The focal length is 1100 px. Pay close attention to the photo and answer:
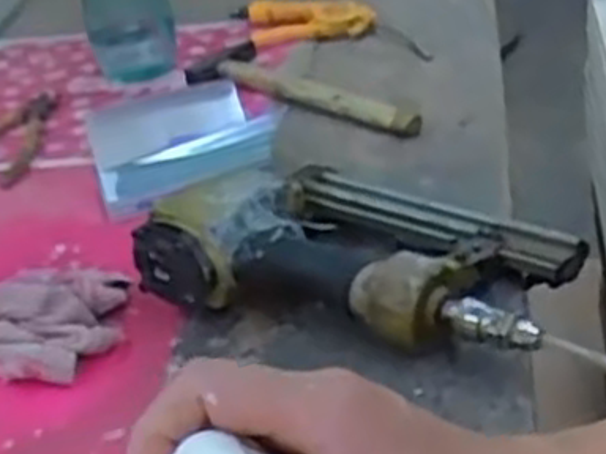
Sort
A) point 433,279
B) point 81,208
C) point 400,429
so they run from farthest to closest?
point 81,208, point 433,279, point 400,429

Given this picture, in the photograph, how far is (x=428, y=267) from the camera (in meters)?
0.605

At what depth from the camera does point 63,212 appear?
0.856 metres

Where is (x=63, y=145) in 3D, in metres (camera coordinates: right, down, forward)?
(-0.199, -0.068, 0.942)

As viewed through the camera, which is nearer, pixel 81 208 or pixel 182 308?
pixel 182 308

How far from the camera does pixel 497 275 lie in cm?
65.9

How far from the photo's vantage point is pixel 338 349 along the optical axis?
0.628 m

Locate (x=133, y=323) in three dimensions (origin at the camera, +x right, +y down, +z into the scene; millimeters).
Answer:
(-106, 61, 697)

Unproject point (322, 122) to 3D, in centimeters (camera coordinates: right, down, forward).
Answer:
(1.7, -8.4, 89.2)

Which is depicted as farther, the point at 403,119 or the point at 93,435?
the point at 403,119

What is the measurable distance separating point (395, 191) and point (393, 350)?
0.166 m

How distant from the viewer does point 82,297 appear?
69.3 centimetres

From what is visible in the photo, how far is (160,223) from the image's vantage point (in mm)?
674

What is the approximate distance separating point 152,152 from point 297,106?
5.17 inches

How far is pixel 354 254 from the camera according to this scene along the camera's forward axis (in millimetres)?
682

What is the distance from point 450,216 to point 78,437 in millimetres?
264

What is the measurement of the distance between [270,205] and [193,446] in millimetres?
394

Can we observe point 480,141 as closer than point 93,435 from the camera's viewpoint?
No

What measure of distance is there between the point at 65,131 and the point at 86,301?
0.301 m

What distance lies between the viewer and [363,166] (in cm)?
80.5

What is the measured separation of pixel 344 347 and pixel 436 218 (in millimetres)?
123

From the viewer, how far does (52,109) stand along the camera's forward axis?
3.252ft

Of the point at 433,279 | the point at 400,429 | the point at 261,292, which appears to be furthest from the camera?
the point at 261,292
